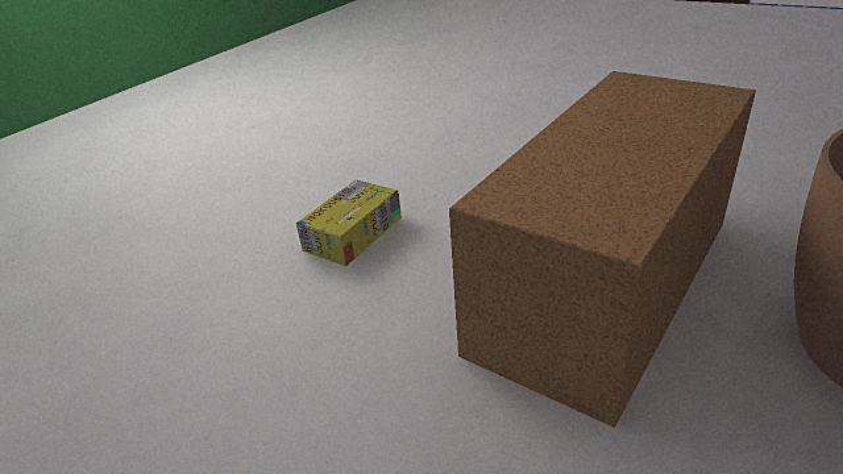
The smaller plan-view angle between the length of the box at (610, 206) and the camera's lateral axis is 54 deg.
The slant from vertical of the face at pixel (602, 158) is 90 deg.
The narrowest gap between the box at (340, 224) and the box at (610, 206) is 13 centimeters.
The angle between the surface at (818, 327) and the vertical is 13 deg.
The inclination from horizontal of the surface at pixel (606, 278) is 90 deg.
